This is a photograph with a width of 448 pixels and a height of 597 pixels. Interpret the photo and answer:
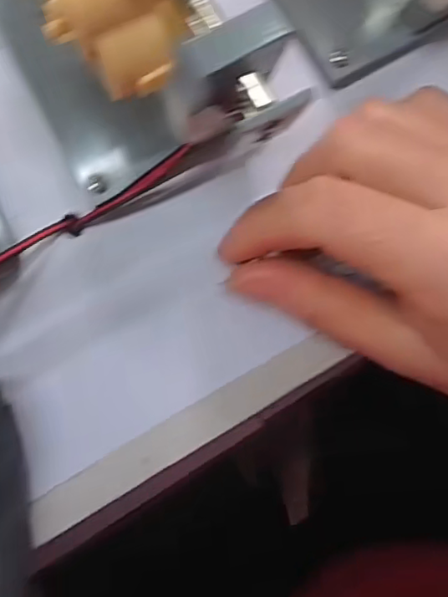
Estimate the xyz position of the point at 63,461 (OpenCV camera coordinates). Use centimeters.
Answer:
(-5.2, 5.0, 20.3)

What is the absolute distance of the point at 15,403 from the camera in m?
0.20

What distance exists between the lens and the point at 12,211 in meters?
0.20

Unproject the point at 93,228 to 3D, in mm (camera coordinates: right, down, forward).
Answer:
(-47, -26, 208)

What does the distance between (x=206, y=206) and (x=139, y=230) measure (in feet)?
0.09

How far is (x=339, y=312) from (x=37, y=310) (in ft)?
0.33

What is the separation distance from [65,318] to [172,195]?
5.7 cm

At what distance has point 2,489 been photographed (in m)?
0.19

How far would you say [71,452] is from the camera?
20.3cm

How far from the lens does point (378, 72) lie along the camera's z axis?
218 millimetres

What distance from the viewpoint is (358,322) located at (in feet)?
0.65

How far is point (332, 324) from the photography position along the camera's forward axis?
0.20 meters

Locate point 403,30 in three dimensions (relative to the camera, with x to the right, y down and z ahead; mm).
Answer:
(67, -100, 214)

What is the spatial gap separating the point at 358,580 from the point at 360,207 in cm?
30.1

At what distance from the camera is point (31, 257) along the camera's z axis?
0.20 m

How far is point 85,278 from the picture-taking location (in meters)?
0.21
